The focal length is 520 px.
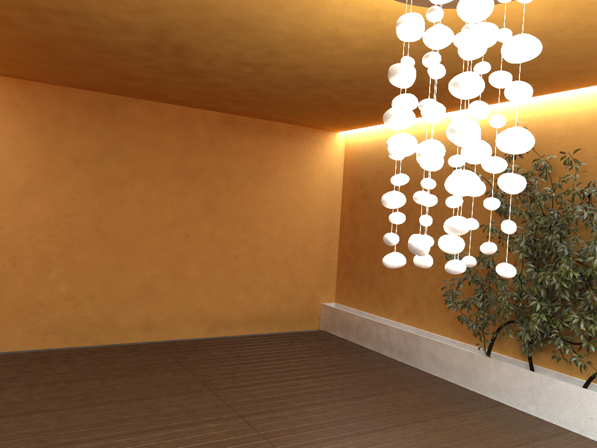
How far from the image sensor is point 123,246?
6297 millimetres

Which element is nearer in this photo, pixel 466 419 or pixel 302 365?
pixel 466 419

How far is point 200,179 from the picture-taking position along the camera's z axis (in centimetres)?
675

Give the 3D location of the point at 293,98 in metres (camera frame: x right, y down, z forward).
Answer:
(-0.06, -1.40, 5.74)

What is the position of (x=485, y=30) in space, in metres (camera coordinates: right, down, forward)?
(0.92, -0.96, 2.56)

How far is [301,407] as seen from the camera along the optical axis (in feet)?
15.0

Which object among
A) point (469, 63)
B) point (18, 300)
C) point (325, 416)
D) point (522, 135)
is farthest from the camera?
point (18, 300)

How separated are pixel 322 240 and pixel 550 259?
12.0 ft

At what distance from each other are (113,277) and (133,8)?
3698mm

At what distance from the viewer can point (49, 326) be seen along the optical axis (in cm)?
592

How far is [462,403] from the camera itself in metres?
4.93

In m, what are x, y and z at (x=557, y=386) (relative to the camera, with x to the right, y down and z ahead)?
(2.29, 1.43, 4.56)

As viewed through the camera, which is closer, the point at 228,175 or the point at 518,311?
the point at 518,311

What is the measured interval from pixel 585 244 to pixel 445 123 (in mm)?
2454

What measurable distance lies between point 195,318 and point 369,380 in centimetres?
253

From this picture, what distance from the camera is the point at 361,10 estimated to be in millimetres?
3201

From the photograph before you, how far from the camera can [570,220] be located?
450 centimetres

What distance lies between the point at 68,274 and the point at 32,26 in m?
3.02

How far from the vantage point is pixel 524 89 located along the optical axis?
86.1 inches

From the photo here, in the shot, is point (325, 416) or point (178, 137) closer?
point (325, 416)

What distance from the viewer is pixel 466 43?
230 cm

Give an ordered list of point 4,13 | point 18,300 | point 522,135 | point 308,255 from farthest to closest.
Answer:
1. point 308,255
2. point 18,300
3. point 4,13
4. point 522,135

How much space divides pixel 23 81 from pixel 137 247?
2230 mm
